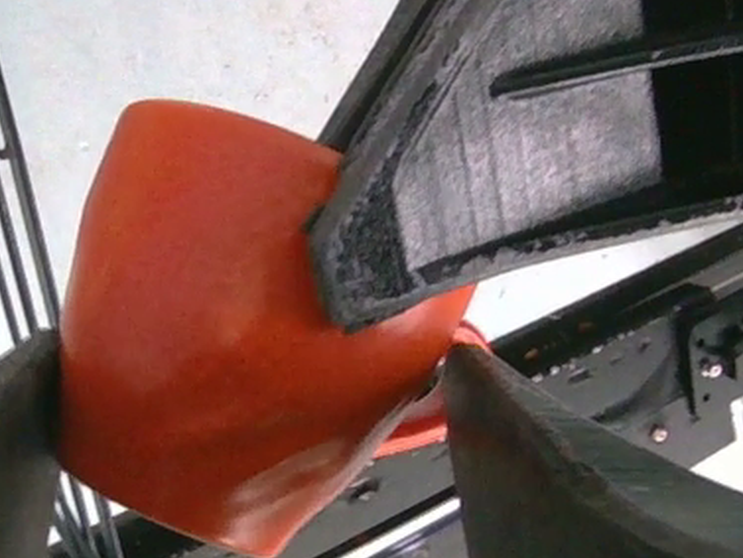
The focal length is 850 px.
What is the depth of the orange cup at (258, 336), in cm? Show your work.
Actual size ≈ 5.7 cm
Endpoints: (178, 531), (334, 152)
Size in pixels = √((334 − 178)² + (531 − 152)²) = 410 px
Distance from the camera = focal length × actual size ÷ size in pixels = 850 × 5.7 ÷ 410 = 11.8 cm
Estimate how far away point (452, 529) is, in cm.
49.2
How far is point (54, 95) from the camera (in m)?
0.356
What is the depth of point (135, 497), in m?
0.119
